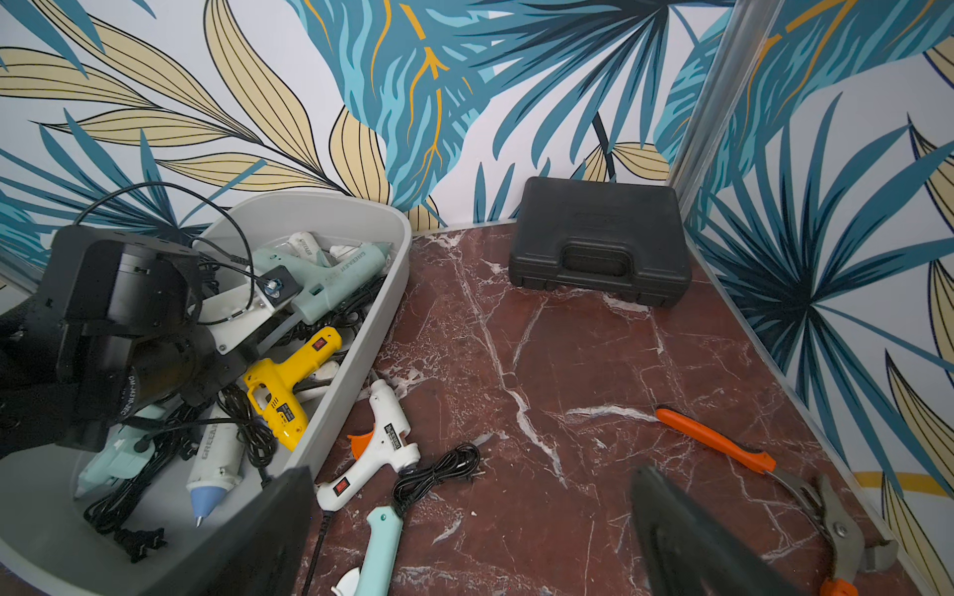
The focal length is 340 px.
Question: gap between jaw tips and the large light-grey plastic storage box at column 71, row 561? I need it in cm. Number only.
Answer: 43.9

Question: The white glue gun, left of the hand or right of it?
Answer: left

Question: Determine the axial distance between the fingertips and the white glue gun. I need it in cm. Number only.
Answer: 19.7

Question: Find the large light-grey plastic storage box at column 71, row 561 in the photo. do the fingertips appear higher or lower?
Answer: higher

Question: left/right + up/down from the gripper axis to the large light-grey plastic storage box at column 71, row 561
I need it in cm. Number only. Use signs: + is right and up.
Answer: -35.3, -24.2

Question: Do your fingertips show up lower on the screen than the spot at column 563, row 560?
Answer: no

